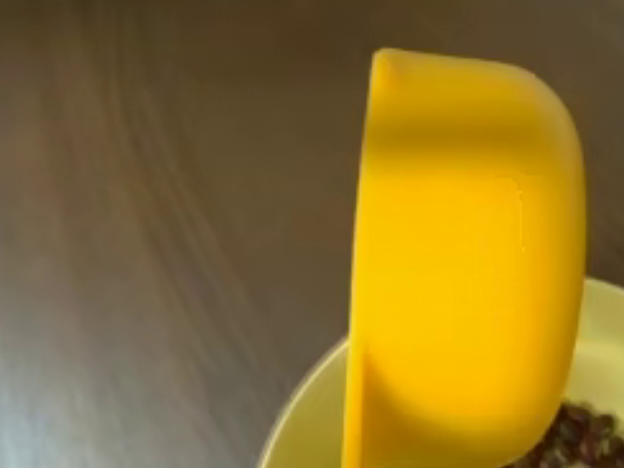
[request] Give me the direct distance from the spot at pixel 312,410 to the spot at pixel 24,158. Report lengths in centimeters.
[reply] Roughly 41.7 cm.
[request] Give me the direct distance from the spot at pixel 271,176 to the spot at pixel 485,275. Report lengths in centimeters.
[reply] Roughly 35.6 cm.
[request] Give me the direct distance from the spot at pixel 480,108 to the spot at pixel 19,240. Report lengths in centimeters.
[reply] Roughly 45.0 cm.
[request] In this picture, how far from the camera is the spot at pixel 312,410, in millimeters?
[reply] Roughly 228 mm.
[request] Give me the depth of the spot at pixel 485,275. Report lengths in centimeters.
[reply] Roughly 10.0 cm.
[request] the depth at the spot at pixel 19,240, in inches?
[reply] Roughly 20.2 in.
